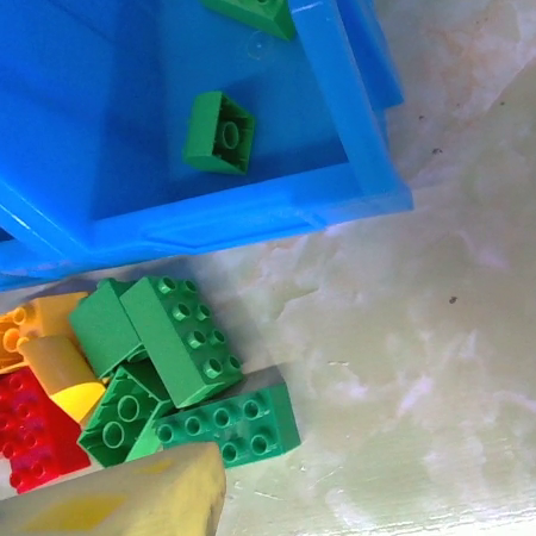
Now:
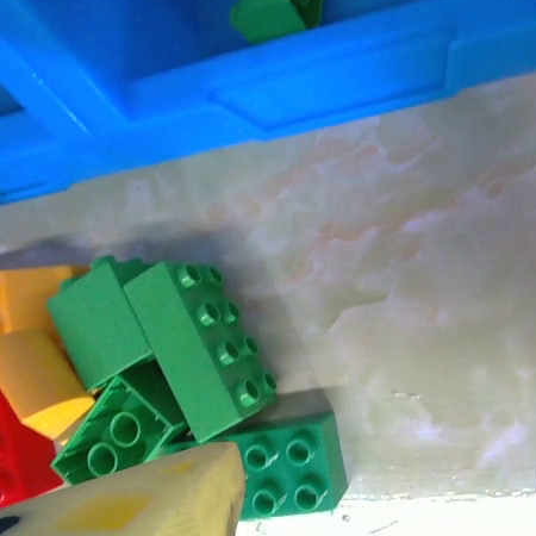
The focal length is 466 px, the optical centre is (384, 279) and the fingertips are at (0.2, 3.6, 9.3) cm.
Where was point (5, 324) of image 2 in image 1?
[39, 332]
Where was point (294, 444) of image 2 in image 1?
[248, 403]
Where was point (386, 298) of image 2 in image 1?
[318, 289]
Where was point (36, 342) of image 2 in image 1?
[60, 345]
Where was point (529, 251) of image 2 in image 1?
[420, 239]
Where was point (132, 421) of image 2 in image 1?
[133, 401]
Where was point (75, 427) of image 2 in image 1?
[93, 410]
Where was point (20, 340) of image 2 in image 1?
[49, 343]
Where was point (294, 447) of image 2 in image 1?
[248, 405]
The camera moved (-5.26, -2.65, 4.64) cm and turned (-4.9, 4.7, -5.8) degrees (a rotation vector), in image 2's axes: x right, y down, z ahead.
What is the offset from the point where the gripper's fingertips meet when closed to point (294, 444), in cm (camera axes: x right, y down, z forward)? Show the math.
Same point in image 1: (248, 403)
Lens distortion: small
Corrected for the turn = (248, 403) rotated by (4.9, -4.7, 5.8) degrees = (198, 348)
Shift in x = 198 - 294 = -96 px
Pixels from centre = 198 - 384 = -186 px
Depth = (focal length * move right - pixels from centre * move ahead) / shift = (466 * (-5.26) - (-186) * 4.64) / (-96) = (-2451.16 - (-863.04)) / (-96) = -1588.12 / (-96) = 16.5 cm
Right of the camera = (x - centre x) * depth / focal length = (294 - 384) * 16.5 / 466 = -3.2 cm
Down from the camera = (y - centre y) * depth / focal length = (444 - 279) * 16.5 / 466 = 5.8 cm
Offset = (right, down, depth) - fingertips = (-3.2, 5.8, 16.5) - (0.2, 3.6, 9.3) = (-3.4, 2.2, 7.2) cm
Between the fingers? no
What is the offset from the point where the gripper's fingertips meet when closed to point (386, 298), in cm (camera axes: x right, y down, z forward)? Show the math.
Same point in image 1: (318, 289)
Lens distortion: small
Corrected for the turn = (318, 289) rotated by (4.9, -4.7, 5.8) degrees = (280, 240)
Shift in x = 280 - 386 = -106 px
Pixels from centre = 280 - 384 = -104 px
Depth = (focal length * move right - pixels from centre * move ahead) / shift = (466 * (-5.26) - (-104) * 4.64) / (-106) = (-2451.16 - (-482.56)) / (-106) = -1968.6 / (-106) = 18.6 cm
Right of the camera = (x - centre x) * depth / focal length = (386 - 384) * 18.6 / 466 = 0.1 cm
Down from the camera = (y - centre y) * depth / focal length = (298 - 279) * 18.6 / 466 = 0.8 cm
Offset = (right, down, depth) - fingertips = (0.1, 0.8, 18.6) - (0.2, 3.6, 9.3) = (-0.1, -2.8, 9.3) cm
Between the fingers? no
